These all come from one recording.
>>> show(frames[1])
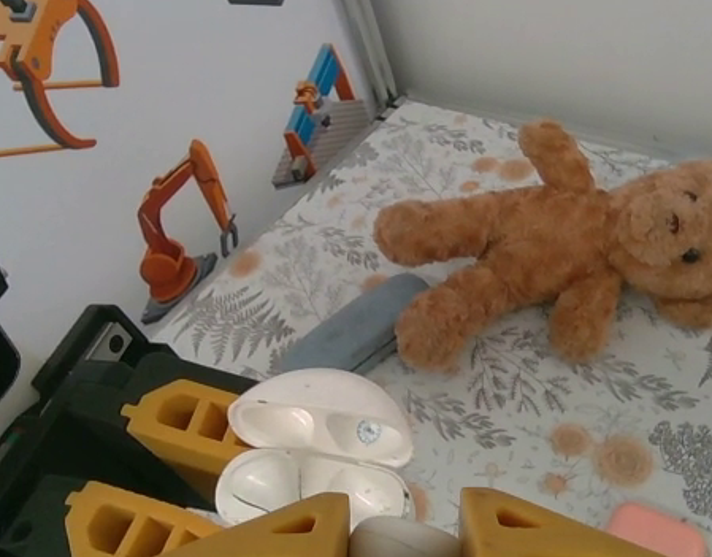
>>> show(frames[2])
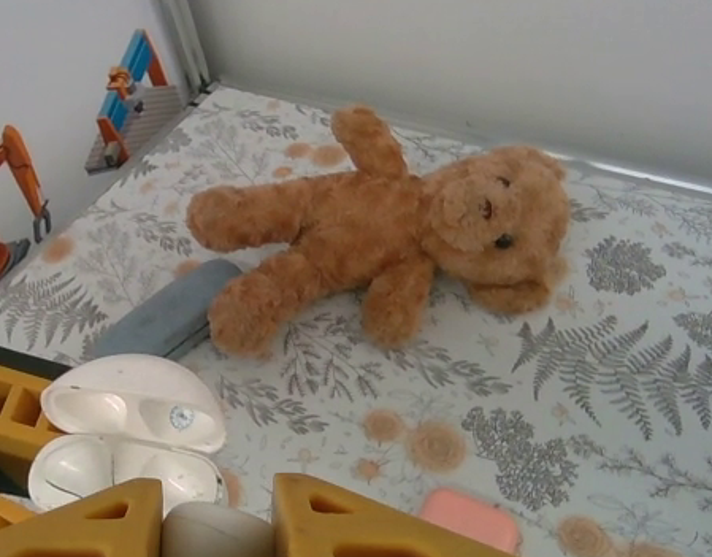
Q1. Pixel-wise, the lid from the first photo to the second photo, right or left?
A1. left

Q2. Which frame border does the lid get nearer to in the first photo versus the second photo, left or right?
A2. right

